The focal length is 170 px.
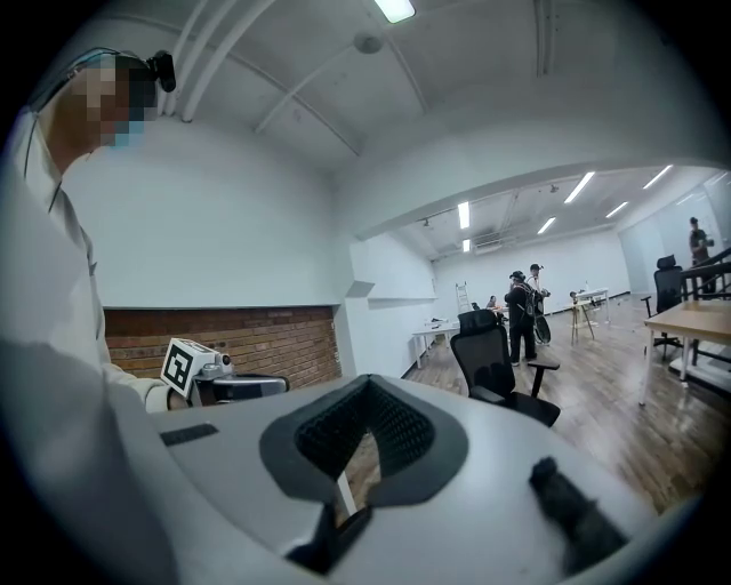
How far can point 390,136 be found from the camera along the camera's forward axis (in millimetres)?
1616

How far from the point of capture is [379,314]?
2.747 m

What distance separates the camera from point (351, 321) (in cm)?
177.7

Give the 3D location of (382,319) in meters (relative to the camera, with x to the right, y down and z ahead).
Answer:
(0.216, 0.455, 2.779)

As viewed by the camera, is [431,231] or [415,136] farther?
[431,231]

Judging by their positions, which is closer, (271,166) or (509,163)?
(509,163)

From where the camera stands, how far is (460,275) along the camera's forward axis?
242.30 inches

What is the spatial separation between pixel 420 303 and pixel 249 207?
183.46 inches

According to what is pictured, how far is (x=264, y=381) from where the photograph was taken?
0.204 m

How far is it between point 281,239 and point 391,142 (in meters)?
1.640

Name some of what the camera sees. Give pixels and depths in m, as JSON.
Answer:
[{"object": "office chair", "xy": [500, 363], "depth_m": 1.105}]

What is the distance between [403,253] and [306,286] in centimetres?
304.5

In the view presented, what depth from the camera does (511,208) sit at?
12.048 feet

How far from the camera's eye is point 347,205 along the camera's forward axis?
1907 millimetres

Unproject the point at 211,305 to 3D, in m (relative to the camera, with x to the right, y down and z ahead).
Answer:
(-0.916, 0.083, 0.803)

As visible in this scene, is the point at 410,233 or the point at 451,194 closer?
the point at 451,194

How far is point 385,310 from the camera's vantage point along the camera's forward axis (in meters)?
2.936

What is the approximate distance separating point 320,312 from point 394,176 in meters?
1.608
